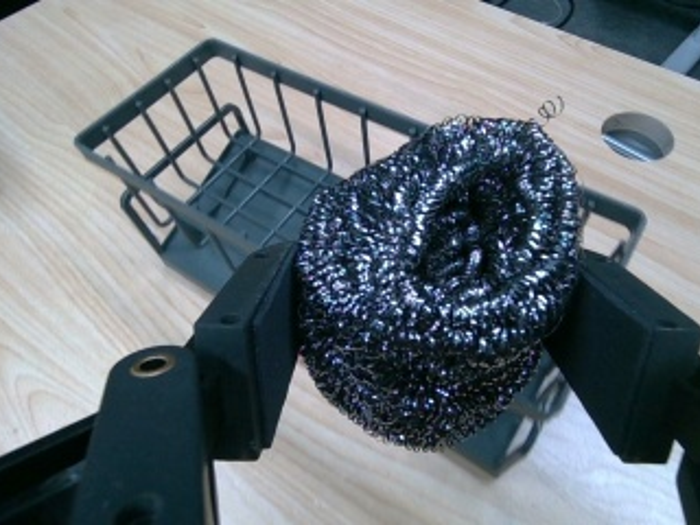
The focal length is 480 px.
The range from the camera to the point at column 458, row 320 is 7 cm.
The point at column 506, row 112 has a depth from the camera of 35 cm.
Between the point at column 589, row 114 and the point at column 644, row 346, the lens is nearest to the point at column 644, row 346.
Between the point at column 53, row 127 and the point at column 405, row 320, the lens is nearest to the point at column 405, row 320.
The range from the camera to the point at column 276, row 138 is 36 cm.
